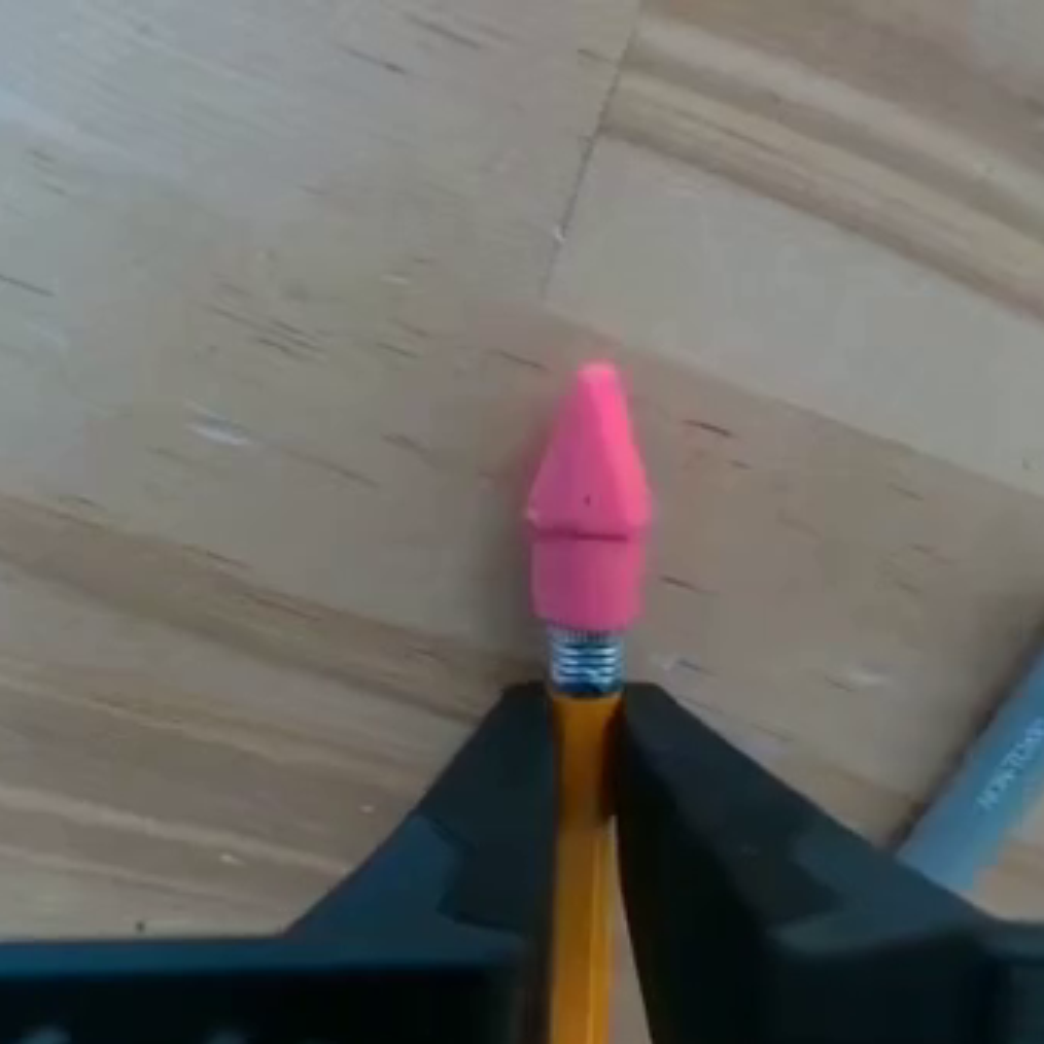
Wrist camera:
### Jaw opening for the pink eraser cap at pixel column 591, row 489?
about 1.2 cm

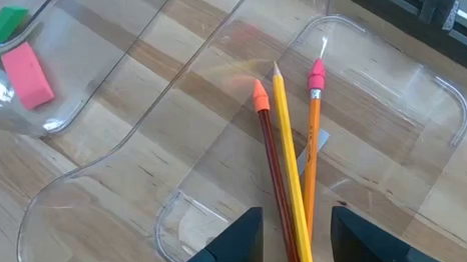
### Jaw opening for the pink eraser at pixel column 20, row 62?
about 2.3 cm

